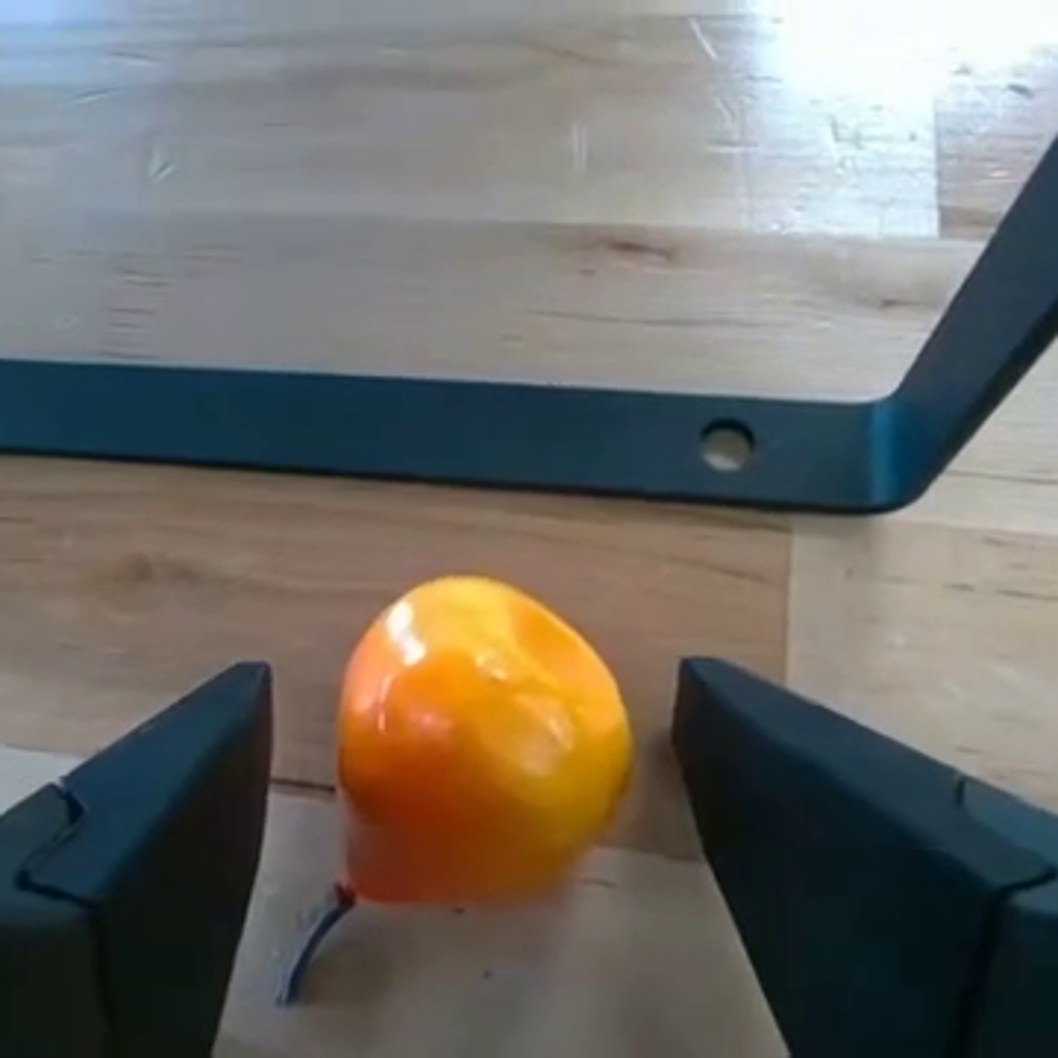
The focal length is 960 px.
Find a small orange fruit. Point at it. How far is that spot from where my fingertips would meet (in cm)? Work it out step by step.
Where the fingertips would meet: pixel (494, 693), depth ≈ 10.9 cm
Small orange fruit: pixel (483, 739), depth ≈ 9.2 cm
Forward = object depth - fingertip depth = 9.2 - 10.9 = -1.7 cm
Right of the fingertips ≈ -0.3 cm
Down from the fingertips ≈ 0.2 cm
Distance = sqrt(forward^2 + right^2 + down^2) = sqrt((-1.7)^2 + (-0.3)^2 + 0.2^2) = 1.7 cm
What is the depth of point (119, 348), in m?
0.148
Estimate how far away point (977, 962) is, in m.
0.060
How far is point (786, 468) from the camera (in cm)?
11.9
